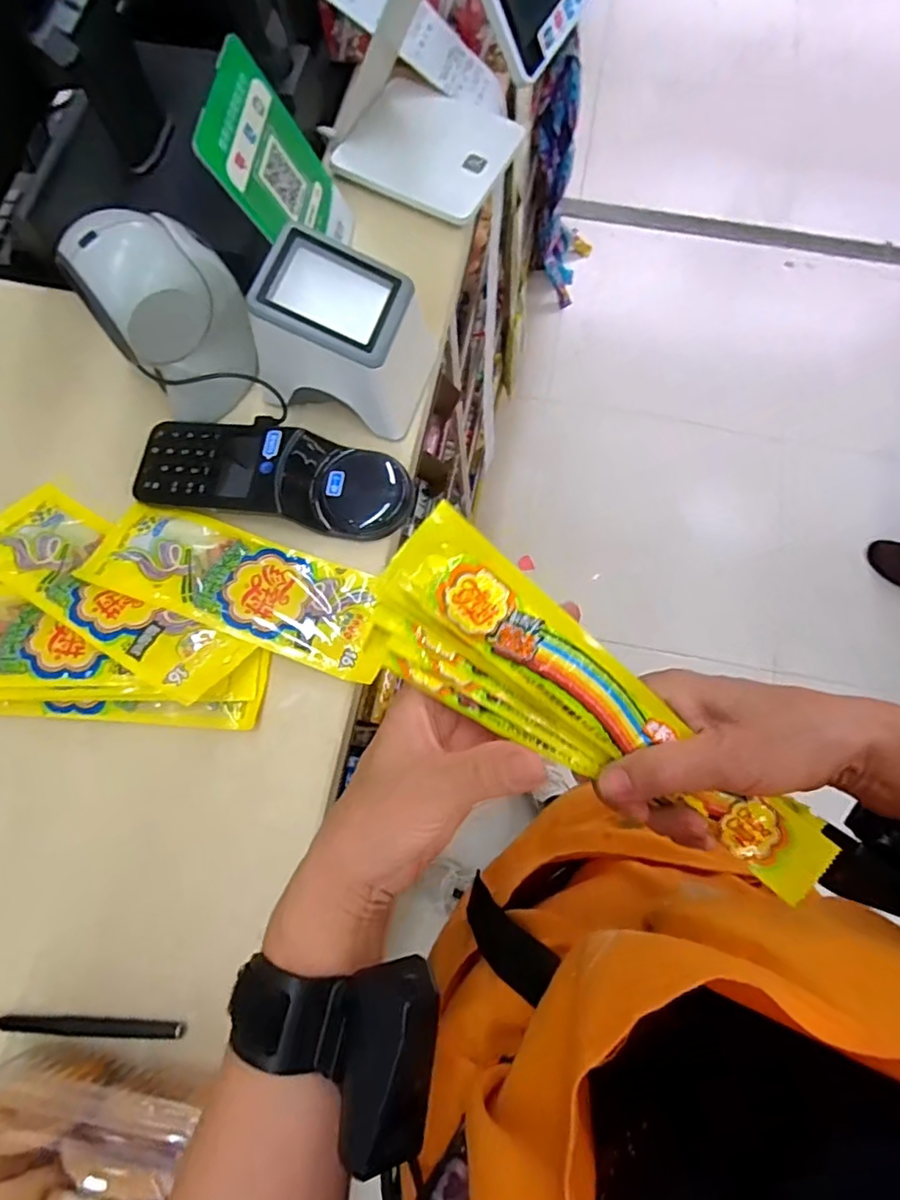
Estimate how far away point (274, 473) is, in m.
0.46
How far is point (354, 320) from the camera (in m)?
0.41
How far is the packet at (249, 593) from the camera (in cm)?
45.2
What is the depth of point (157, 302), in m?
0.40
